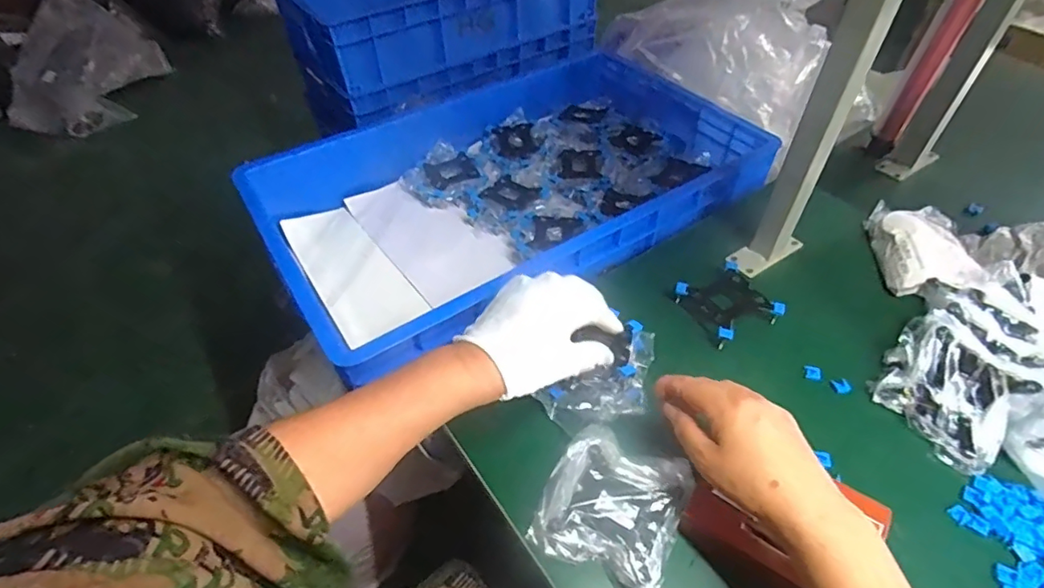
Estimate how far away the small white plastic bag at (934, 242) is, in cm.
65.0
